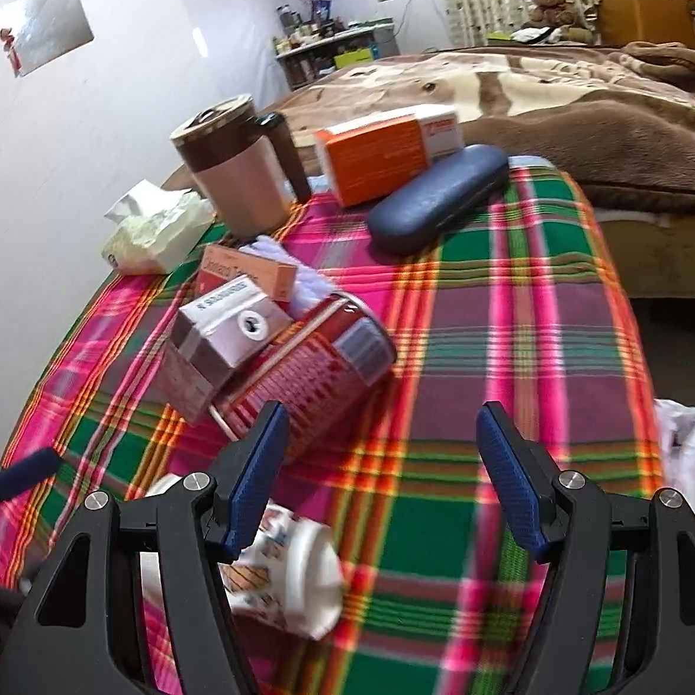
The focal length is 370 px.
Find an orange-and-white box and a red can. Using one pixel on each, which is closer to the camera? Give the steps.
Orange-and-white box: at (369, 156), depth ~ 29.4 cm
Red can: at (330, 359), depth ~ 15.6 cm
Comparison: 15.6 < 29.4
Closer: red can
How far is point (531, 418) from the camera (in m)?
0.154
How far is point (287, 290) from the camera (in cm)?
20.6
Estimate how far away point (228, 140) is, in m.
0.268
